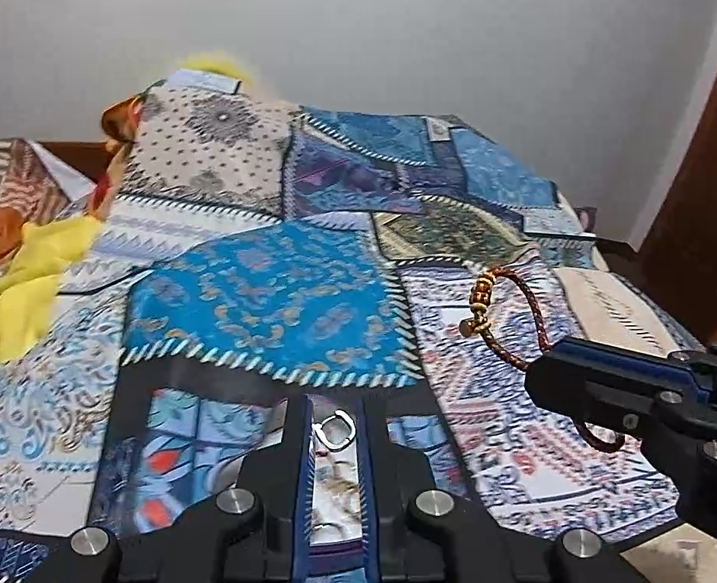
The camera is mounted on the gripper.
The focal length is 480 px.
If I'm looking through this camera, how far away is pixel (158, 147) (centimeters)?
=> 59.3cm, roughly.
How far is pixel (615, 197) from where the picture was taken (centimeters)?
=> 205.0cm or so.
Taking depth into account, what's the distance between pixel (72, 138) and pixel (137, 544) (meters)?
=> Best guess: 1.668m.
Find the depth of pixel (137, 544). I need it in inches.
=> 2.7in or so.
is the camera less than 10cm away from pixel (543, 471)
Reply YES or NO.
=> NO
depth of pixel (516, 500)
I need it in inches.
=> Approximately 9.2in.
